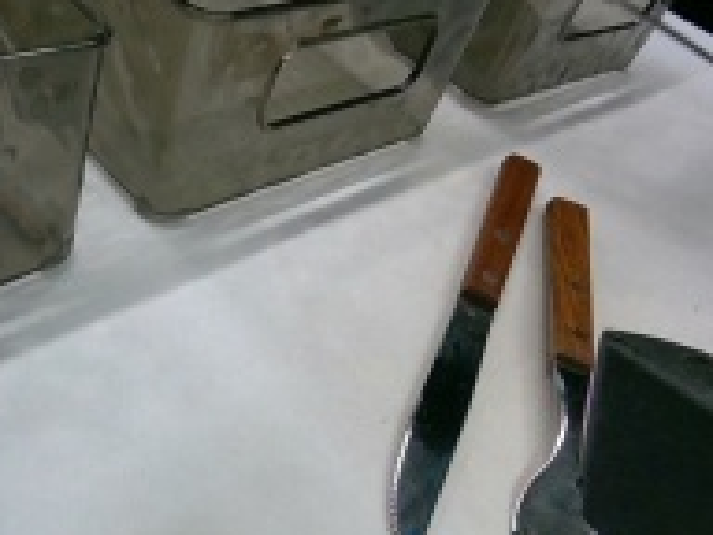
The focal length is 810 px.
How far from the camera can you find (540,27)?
1.238 ft

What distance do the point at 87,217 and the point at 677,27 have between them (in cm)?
44.8

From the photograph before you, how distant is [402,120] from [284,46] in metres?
0.099

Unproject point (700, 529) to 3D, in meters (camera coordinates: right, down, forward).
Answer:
(0.033, 0.026, 0.084)

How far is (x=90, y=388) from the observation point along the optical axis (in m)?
0.209

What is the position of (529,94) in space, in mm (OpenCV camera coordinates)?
(81, -83, 417)

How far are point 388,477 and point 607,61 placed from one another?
31.2 centimetres

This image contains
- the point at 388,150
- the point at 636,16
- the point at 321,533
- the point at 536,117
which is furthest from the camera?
the point at 636,16

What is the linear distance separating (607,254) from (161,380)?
201mm

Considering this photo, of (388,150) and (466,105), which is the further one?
(466,105)

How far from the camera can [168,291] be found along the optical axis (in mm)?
245

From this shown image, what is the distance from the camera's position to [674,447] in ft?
0.286

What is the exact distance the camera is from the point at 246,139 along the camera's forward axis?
0.265 m

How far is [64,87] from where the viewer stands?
0.628ft

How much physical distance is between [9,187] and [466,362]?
14.8 centimetres

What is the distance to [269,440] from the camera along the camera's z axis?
0.217 meters

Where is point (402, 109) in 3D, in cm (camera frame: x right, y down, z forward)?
(1.7, -6.2, 33.1)

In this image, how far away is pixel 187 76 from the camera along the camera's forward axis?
0.229 meters

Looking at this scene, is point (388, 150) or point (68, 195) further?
point (388, 150)

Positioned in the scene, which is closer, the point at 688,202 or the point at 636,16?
the point at 688,202

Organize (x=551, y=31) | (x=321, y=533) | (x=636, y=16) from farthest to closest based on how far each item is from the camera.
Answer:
(x=636, y=16), (x=551, y=31), (x=321, y=533)

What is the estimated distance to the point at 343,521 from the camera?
0.207m

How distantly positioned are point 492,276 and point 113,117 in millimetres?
139
